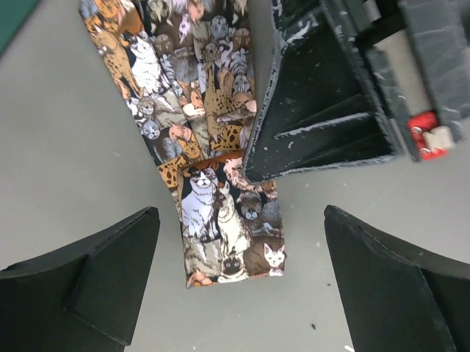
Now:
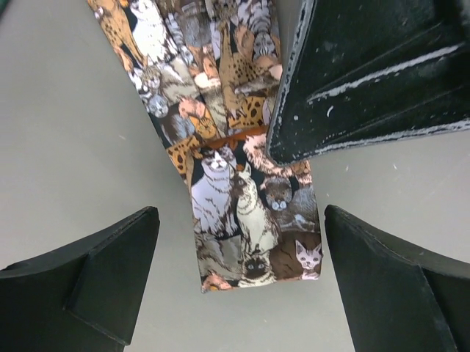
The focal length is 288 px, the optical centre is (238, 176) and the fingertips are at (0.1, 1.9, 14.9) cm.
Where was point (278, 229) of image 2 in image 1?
[250, 234]
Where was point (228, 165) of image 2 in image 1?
[211, 182]
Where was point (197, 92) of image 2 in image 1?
[185, 119]
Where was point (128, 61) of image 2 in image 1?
[126, 91]
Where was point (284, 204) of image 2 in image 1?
[255, 214]
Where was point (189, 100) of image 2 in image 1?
[178, 126]
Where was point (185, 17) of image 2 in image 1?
[177, 58]
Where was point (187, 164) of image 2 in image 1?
[178, 181]
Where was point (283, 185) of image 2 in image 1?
[254, 199]
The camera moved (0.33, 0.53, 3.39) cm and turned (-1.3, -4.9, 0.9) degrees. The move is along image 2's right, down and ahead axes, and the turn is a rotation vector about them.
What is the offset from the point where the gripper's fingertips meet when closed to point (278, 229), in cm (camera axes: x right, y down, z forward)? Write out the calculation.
Match in image 1: (250, 234)
Lens distortion: small
Without the rotation = (250, 234) rotated by (1.3, 4.9, -0.9) degrees = (276, 227)
Parallax in x = 276 − 278 = -2 px, too small to triangulate
Depth by eye ≈ 13.0 cm
Right of the camera = (x − centre x) × depth / focal length = (278 − 238) × 13.0 / 288 = 1.8 cm
Down from the camera = (y − centre y) × depth / focal length = (229 − 176) × 13.0 / 288 = 2.4 cm
Offset = (right, down, depth) − fingertips = (1.8, 2.4, 13.0) − (0.1, 1.9, 14.9) = (1.7, 0.5, -1.9) cm
If I closed now, would that point be between the fingertips? maybe
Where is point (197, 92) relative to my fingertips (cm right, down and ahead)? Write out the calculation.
Match in image 1: (185, 119)
Lens distortion: small
Without the rotation = (185, 119) rotated by (1.3, 4.9, -0.9) degrees = (209, 114)
Parallax in y = 114 − 92 = 22 px
Pixels from centre = 114 − 176 = -62 px
Depth = (focal length × move down − pixels from centre × move ahead) / parallax = (288 × 0.53 − (-62) × 3.39) / 22 = (152.64 − (-210.18)) / 22 = 362.82 / 22 = 16.5 cm
Right of the camera = (x − centre x) × depth / focal length = (197 − 238) × 16.5 / 288 = -2.3 cm
Down from the camera = (y − centre y) × depth / focal length = (92 − 176) × 16.5 / 288 = -4.8 cm
Offset = (right, down, depth) − fingertips = (-2.3, -4.8, 16.5) − (0.1, 1.9, 14.9) = (-2.4, -6.7, 1.6) cm
If I closed now, would that point be between the fingertips? no
